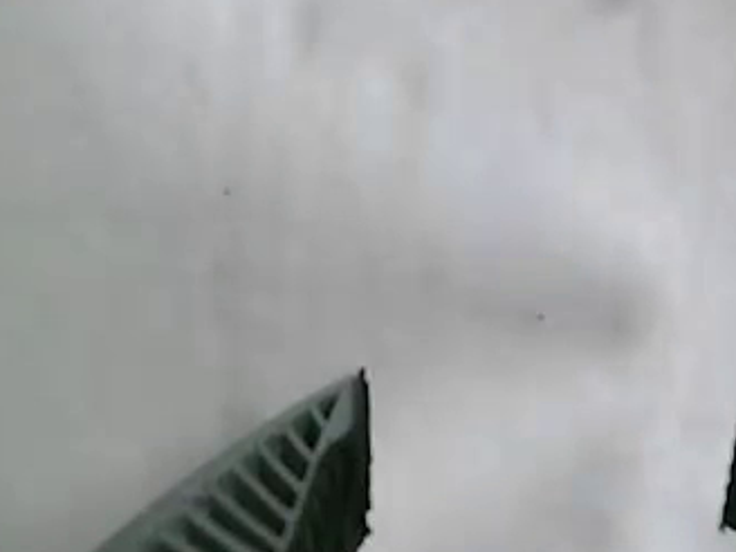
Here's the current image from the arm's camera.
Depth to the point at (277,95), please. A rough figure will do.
Somewhere near 148 mm.
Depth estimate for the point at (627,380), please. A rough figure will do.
Estimated at 144 mm.
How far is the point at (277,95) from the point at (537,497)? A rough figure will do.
The distance is about 70 mm.
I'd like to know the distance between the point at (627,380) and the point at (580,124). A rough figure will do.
Roughly 37 mm.
